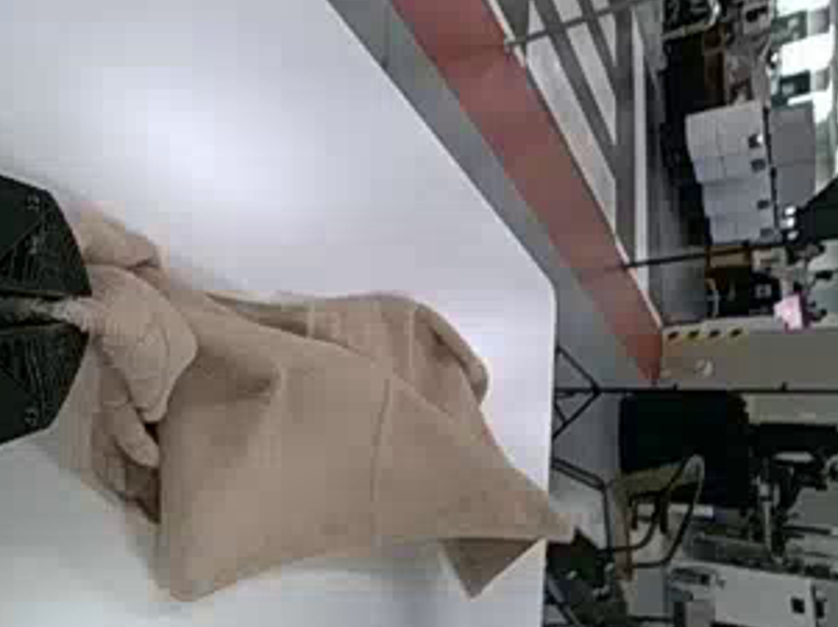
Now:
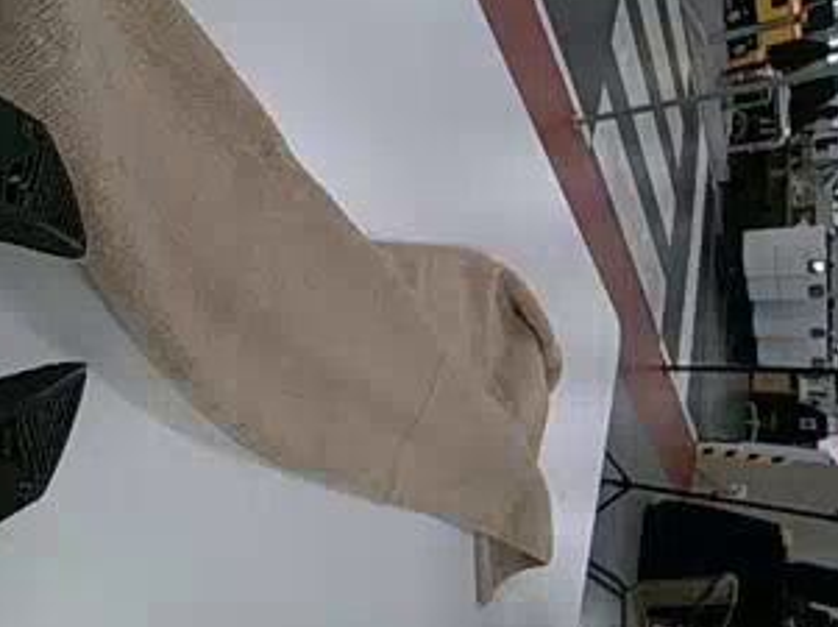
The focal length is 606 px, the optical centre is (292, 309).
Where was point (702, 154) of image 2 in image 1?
[638, 48]
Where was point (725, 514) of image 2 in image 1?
[686, 401]
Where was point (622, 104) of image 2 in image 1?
[553, 20]
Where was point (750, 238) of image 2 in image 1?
[691, 123]
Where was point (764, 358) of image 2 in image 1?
[717, 234]
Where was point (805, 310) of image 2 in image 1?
[750, 185]
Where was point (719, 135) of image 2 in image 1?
[652, 24]
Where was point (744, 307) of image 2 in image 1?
[694, 190]
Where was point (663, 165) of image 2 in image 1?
[601, 70]
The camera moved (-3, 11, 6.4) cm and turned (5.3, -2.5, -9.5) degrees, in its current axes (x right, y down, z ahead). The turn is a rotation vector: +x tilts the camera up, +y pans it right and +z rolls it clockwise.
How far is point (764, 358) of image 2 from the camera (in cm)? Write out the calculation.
Match in image 1: (717, 234)
Lens distortion: small
Corrected for the turn = (717, 234) rotated by (-5.3, 2.5, 9.5) degrees = (759, 364)
Shift in y = 364 - 358 = 6 px, too small to triangulate
Estimated depth: about 807.7 cm
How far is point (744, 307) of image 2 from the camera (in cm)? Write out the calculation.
Match in image 1: (694, 190)
Lens distortion: small
Corrected for the turn = (694, 190) rotated by (-5.3, 2.5, 9.5) degrees = (739, 316)
Shift in y = 316 - 307 = 9 px, too small to triangulate
Estimated depth: about 792.9 cm
